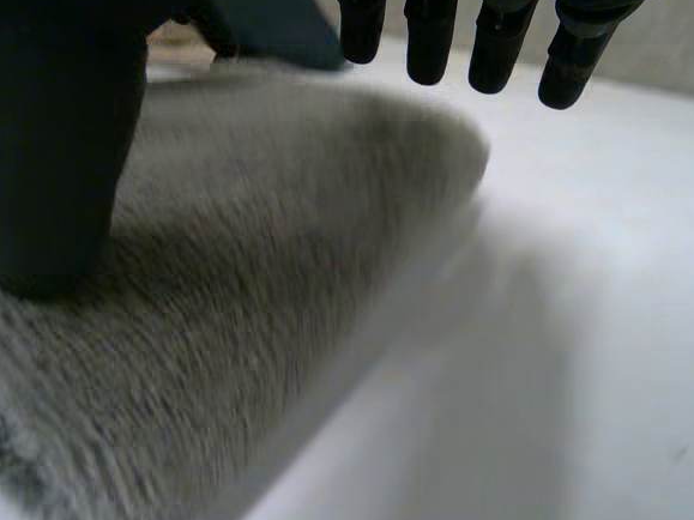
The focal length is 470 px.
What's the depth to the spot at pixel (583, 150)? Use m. 0.336
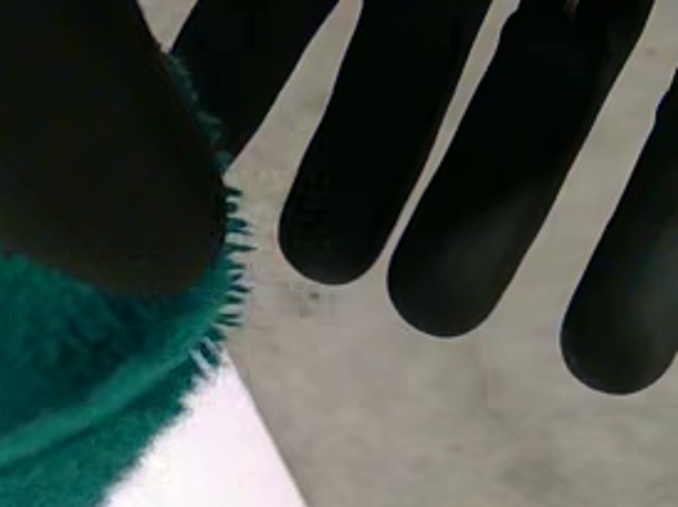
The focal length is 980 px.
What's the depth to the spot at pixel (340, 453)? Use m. 0.698
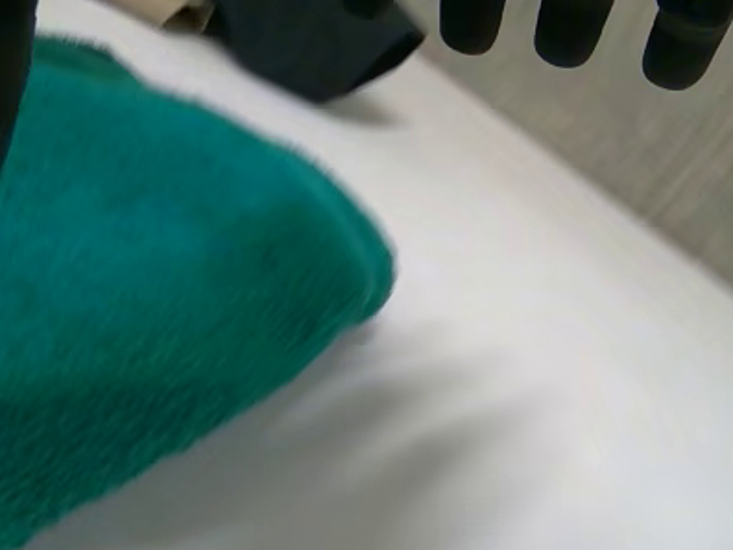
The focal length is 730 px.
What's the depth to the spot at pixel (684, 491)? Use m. 0.297
